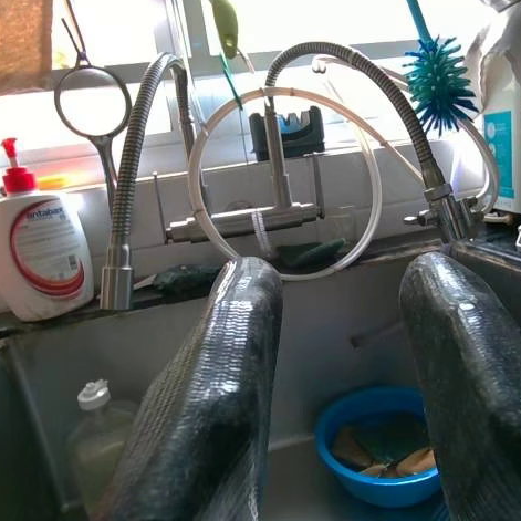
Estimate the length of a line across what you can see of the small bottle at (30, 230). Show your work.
Real size ≈ 18.9 cm
Edge pixels: (4, 141), (56, 315)
Size in pixels = √((56 − 4)² + (315 − 141)²) = 182 px
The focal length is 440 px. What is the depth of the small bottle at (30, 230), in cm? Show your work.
Depth = focal length × real size ÷ size in pixels = 440 × 18.9 ÷ 182 = 45.7 cm
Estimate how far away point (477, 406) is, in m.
0.060
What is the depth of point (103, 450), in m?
0.433
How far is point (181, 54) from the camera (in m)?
0.489
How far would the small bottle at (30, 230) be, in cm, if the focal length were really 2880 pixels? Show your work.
Depth = focal length × real size ÷ size in pixels = 2880 × 18.9 ÷ 182 = 299.1 cm
